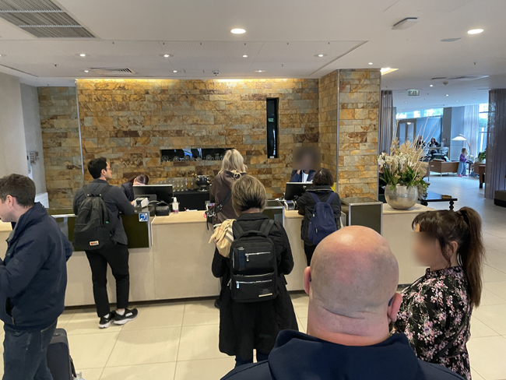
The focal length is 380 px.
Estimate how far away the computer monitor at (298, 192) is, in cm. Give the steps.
Edge pixels: (285, 185), (312, 185)
True size ≈ 34.2 cm
Apparent size = 312 − 285 = 27 px
Distance from the camera = focal length × true size ÷ apparent size = 380 × 34.2 ÷ 27 = 481.3 cm
